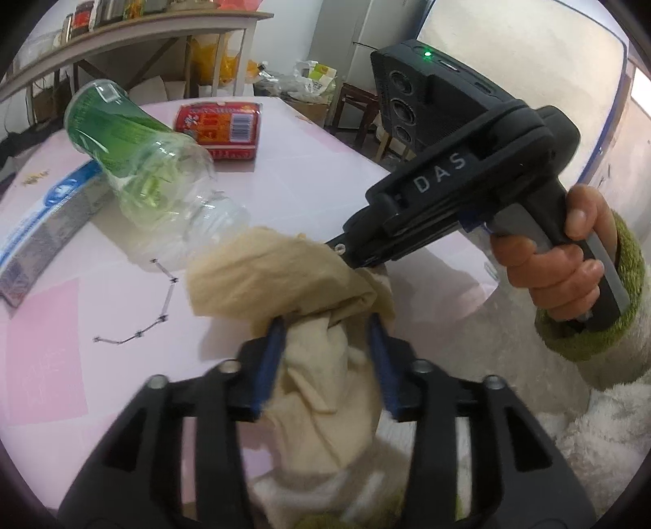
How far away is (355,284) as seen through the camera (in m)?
0.111

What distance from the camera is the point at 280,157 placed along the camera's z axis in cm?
27.1

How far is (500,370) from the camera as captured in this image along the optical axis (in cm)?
66.7

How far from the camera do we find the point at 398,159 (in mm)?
1631

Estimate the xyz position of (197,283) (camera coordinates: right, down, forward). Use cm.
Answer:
(-5.1, 0.9, 8.9)

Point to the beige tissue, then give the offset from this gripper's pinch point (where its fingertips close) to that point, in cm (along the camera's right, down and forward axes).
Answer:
(284, 268), offset (-1.6, -3.1, -3.5)

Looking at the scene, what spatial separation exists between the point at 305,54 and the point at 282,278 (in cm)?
237.2

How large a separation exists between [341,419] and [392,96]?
0.179 meters

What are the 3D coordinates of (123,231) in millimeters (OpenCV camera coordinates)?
(-157, -22, 145)

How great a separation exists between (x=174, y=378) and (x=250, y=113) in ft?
0.743

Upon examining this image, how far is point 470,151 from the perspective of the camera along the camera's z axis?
7.1cm

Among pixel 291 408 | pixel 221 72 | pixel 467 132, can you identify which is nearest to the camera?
pixel 467 132

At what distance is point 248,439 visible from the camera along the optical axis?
0.292 feet

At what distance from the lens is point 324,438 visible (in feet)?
0.278

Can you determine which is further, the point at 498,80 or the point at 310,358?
the point at 498,80

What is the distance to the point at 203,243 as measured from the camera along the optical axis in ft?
0.415

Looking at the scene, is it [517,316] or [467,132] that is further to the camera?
[517,316]

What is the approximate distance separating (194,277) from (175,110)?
0.461 m
